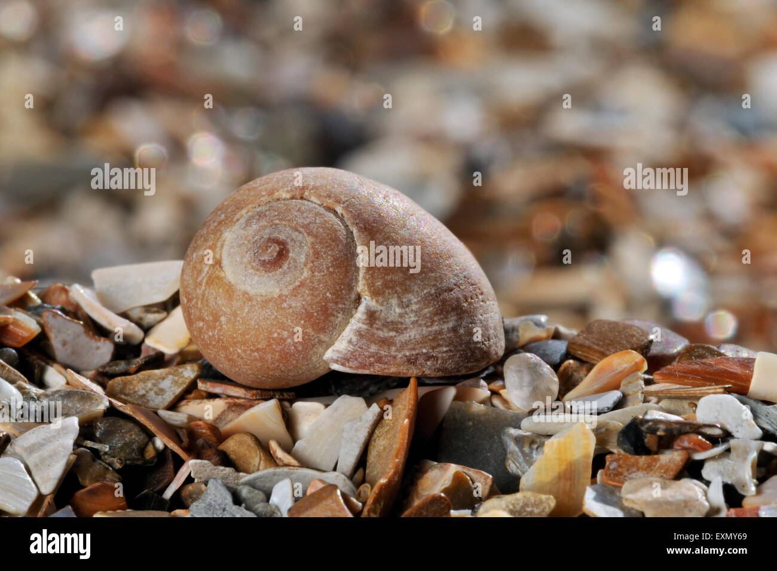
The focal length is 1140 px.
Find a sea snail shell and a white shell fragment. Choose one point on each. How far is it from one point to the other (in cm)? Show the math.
Sea snail shell: at (332, 284), depth ~ 4.5 cm
White shell fragment: at (137, 283), depth ~ 5.4 cm
Difference across the image ~ 1.0 cm
Depth difference = 5.4 - 4.5 = 0.9 cm
Distance = sqrt(difference across the image**2 + depth difference**2) = sqrt(1.0**2 + 0.9**2) = 1.3 cm
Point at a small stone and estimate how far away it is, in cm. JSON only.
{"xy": [390, 451], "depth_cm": 4.3}
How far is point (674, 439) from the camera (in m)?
0.04
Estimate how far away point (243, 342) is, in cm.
4.6
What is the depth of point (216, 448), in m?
0.05
